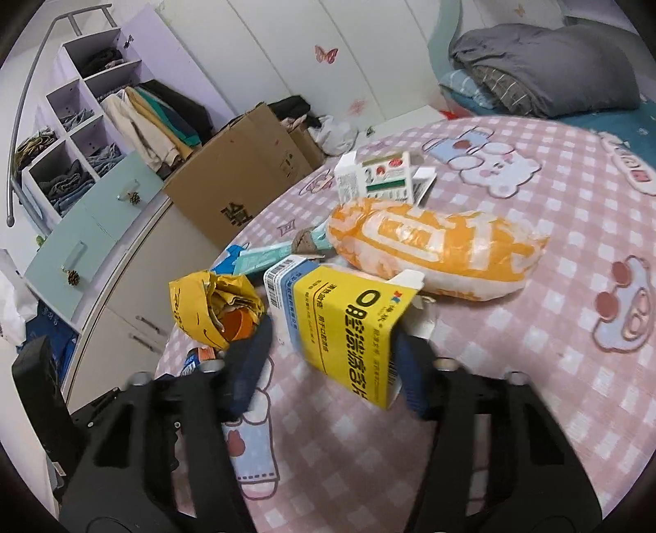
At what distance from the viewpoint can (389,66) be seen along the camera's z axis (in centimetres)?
101.9

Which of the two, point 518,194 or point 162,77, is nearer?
point 518,194

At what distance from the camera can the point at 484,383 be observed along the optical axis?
0.210 feet

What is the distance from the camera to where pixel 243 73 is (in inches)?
41.82

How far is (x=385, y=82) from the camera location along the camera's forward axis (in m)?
1.09

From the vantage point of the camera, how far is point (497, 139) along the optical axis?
0.630 ft

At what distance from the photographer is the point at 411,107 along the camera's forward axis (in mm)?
1173

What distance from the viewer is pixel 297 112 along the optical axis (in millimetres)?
1086

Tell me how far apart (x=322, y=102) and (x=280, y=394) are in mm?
1388

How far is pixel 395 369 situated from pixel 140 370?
2.770ft

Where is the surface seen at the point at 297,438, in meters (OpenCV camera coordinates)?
(-0.018, 0.105, 0.114)

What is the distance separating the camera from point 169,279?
0.79 m

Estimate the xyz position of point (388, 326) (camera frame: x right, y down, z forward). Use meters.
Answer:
(0.021, 0.027, 0.087)

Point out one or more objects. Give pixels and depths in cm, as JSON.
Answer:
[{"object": "yellow box", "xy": [348, 328], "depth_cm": 10.3}]

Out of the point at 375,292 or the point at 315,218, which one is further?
the point at 315,218

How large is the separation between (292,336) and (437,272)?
91 mm

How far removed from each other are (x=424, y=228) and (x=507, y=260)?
0.144 ft

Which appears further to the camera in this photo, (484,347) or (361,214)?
(361,214)
